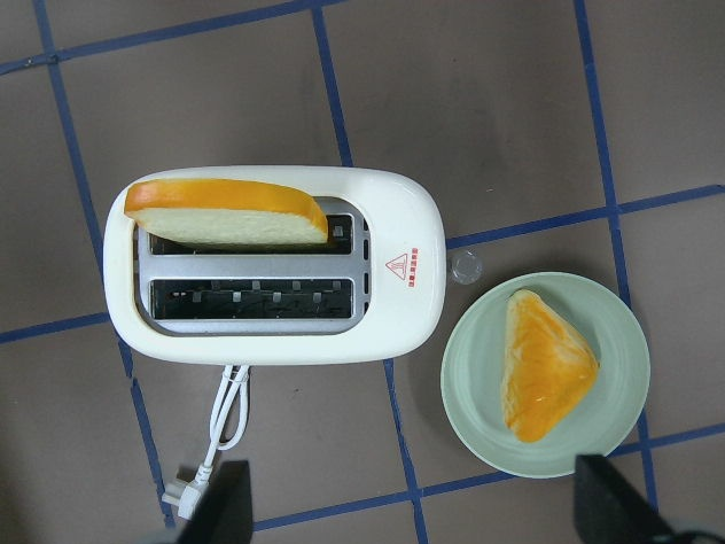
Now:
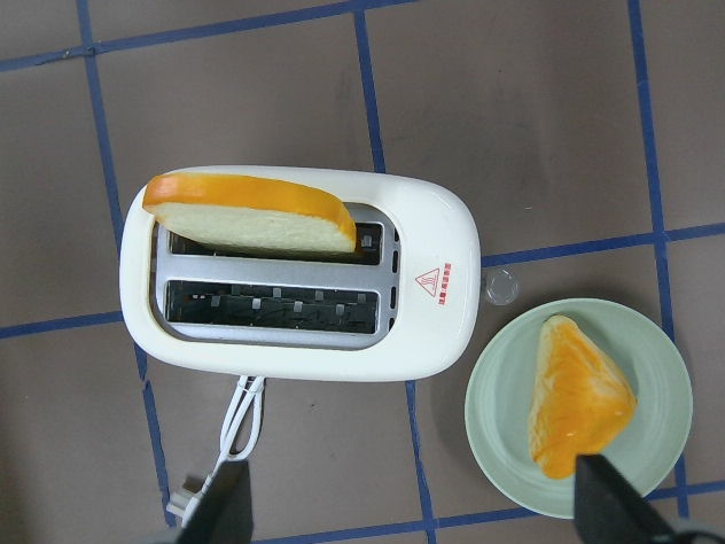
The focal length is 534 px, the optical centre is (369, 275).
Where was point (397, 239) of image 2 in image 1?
[366, 228]
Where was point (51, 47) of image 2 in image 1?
[13, 56]
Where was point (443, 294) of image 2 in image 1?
[412, 277]
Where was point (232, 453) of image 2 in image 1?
[222, 442]
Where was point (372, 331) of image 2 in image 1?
[348, 315]
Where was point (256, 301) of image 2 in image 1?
[236, 294]
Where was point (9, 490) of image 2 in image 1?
[5, 494]
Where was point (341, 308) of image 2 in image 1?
[318, 295]
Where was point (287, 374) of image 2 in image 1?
[271, 361]
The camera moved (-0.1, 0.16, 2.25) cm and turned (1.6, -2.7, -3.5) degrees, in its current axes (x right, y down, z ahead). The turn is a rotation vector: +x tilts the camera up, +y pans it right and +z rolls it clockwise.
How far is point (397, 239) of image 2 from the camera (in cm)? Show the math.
Match in image 1: (366, 228)
Lens distortion: small
Corrected for the turn = (366, 228) rotated by (-1.6, 2.7, 3.5) degrees = (394, 244)
Parallax in y = 244 - 239 = 5 px, too small to triangulate
Depth ≈ 32.6 cm
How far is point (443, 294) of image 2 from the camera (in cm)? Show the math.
Match in image 1: (412, 277)
Lens distortion: small
Corrected for the turn = (412, 277) rotated by (-1.6, 2.7, 3.5) degrees = (437, 295)
Parallax in x = 437 - 443 = -6 px, too small to triangulate
Depth ≈ 32.1 cm
